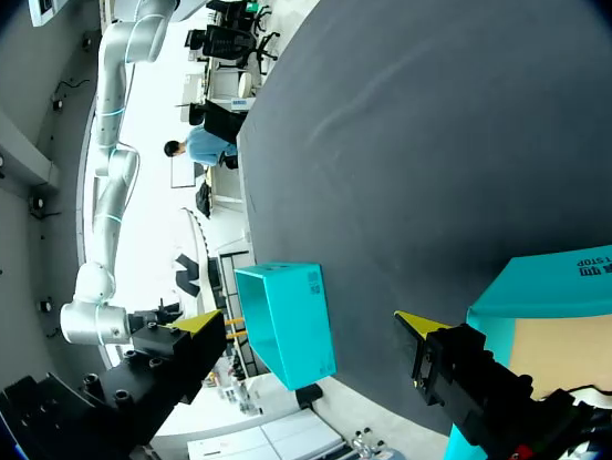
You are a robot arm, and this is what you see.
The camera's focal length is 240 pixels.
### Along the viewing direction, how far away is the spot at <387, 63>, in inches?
11.3

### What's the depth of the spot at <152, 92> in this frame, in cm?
267.6

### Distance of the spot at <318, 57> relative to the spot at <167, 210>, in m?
2.993

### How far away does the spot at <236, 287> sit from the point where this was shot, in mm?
3111

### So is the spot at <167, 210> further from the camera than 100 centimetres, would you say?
Yes.

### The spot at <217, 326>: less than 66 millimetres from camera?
No.

